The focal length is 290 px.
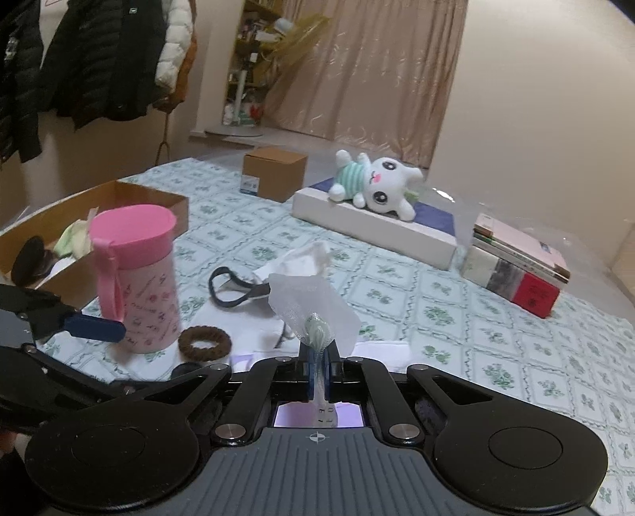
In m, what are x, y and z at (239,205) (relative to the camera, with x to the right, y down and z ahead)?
(-0.176, -0.157, 0.648)

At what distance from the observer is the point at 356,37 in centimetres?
167.2

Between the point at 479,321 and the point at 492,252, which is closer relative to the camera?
the point at 479,321

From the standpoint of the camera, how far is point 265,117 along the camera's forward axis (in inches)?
86.54

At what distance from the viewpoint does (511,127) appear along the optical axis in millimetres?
1034

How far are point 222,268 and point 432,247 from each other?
1.307 feet

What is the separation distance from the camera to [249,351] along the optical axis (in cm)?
30.3

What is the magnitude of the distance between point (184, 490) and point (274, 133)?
2.18m

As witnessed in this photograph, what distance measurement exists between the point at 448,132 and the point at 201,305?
131.9 cm

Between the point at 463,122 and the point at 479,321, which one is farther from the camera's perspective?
the point at 463,122

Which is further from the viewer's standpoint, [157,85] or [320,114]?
[320,114]

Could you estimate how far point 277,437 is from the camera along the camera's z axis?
5.5 cm

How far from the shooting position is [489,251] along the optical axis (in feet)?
1.70

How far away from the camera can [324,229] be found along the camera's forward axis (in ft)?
2.03

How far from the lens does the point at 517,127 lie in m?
1.02

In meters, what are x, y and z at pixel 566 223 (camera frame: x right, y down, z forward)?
(1.265, -0.256, 1.087)

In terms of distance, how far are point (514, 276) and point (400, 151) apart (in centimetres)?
171.0

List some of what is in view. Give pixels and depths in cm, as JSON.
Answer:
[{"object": "plastic wrapper", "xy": [313, 303], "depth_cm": 17.0}, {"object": "table", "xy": [456, 317], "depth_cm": 42.5}]
